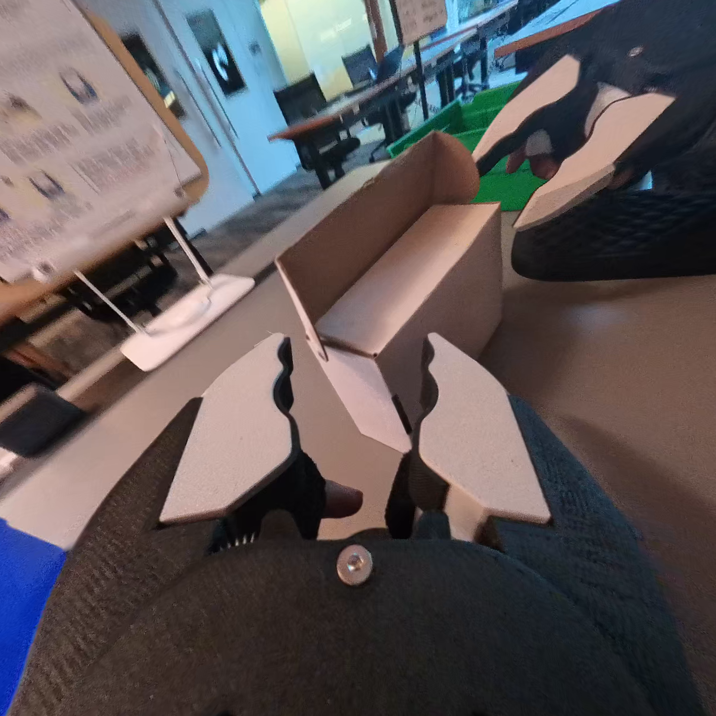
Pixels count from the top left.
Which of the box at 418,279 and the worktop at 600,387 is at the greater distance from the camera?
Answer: Out of the box at 418,279 and the worktop at 600,387, the one further from the camera is the worktop.
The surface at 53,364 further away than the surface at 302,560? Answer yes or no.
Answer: Yes.
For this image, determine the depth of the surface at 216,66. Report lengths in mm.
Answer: The image puts the surface at 216,66 at a depth of 3984 millimetres.
